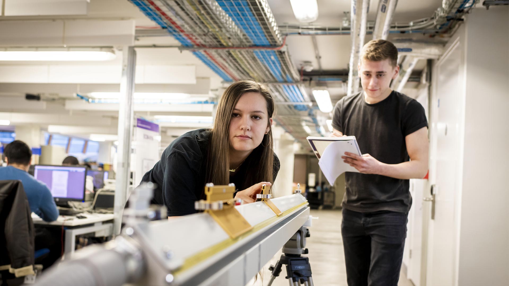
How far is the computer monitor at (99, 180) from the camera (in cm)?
531.6
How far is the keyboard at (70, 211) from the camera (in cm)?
376.0
